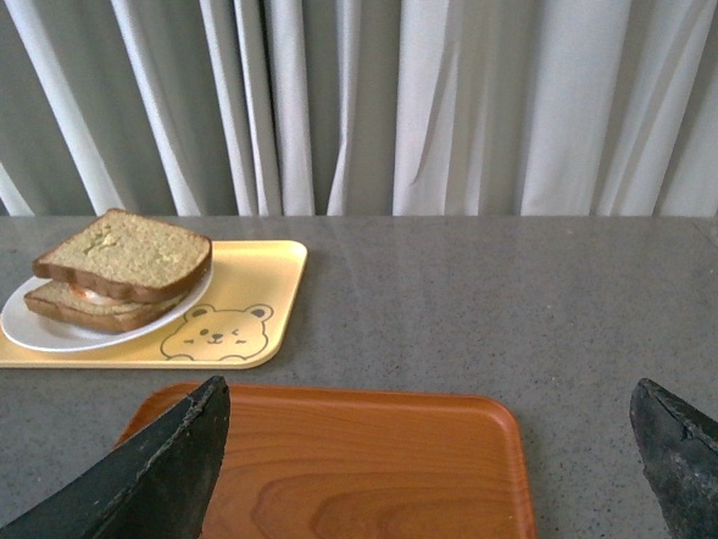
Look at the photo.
Query: Please say if the wooden tray at x=339, y=478 is on the left or right of the tool.
Result: left
Query: Would moving the gripper 0.3 meters in its pointing direction leave it still before the wooden tray at x=339, y=478?
Result: no
Query: How much up-down offset separates the wooden tray at x=339, y=478 from the TCP's approach line in the tool frame?
Result: down: 0.227 meters
